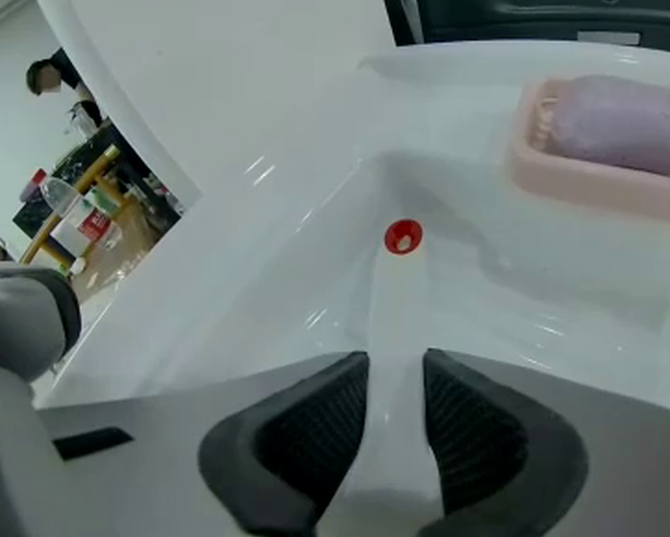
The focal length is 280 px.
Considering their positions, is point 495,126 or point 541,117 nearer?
point 541,117

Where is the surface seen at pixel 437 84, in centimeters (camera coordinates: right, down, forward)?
(6.5, -12.2, 15.1)

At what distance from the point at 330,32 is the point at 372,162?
0.130m

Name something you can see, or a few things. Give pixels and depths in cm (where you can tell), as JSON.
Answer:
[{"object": "pink soap dish", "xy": [635, 189], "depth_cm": 6.7}, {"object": "squeegee", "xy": [391, 324]}]

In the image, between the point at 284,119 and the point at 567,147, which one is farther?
the point at 284,119

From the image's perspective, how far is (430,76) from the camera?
15.7cm

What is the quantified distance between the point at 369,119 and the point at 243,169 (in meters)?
0.089

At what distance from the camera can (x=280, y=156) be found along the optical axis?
0.176 m

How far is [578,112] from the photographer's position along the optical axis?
77mm

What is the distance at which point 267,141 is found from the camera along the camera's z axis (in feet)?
0.601

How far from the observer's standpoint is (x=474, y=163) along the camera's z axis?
0.117 m

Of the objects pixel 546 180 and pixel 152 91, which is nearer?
pixel 546 180

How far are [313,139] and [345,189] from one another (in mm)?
51

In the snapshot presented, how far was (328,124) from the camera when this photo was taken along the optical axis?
0.177 meters

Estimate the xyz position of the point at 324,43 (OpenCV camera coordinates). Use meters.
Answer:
(-0.016, -0.172, 0.177)

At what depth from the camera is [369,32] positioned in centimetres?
19.8

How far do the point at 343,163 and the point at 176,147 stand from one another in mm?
97

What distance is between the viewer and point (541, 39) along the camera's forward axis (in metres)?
0.238
